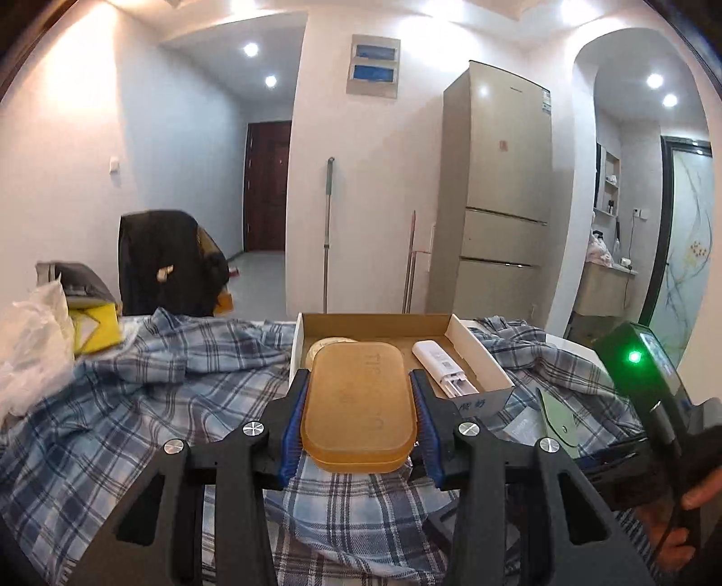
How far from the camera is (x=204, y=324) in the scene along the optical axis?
352mm

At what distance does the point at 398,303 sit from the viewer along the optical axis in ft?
6.077

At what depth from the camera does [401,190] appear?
1.597 meters

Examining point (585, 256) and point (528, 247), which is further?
point (585, 256)

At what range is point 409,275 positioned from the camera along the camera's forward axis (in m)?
1.557

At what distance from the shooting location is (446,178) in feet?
4.721

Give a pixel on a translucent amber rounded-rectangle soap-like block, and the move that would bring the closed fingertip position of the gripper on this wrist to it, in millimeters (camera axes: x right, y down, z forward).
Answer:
[358, 401], offset (-1, 1, -32)

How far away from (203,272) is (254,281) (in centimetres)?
169.7

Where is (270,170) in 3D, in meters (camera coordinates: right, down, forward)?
(-1.388, -2.071, 3.775)

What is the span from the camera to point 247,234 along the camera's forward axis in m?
4.128

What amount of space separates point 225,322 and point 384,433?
34.1cm

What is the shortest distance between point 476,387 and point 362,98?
1.737 m

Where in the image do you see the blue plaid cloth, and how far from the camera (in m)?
(136, 406), 0.215 m

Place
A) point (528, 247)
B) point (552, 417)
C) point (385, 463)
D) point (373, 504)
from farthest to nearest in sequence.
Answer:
1. point (528, 247)
2. point (552, 417)
3. point (373, 504)
4. point (385, 463)

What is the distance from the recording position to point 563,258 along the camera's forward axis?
136.5 cm

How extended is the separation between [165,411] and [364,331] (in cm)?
29.6

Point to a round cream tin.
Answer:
(327, 342)

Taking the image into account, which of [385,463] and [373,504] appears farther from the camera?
[373,504]

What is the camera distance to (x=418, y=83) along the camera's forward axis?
1.326 m

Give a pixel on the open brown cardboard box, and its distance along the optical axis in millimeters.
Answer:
(377,322), 412 millimeters

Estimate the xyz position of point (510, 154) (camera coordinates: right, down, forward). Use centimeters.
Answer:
(74.2, -74.4, 107.9)
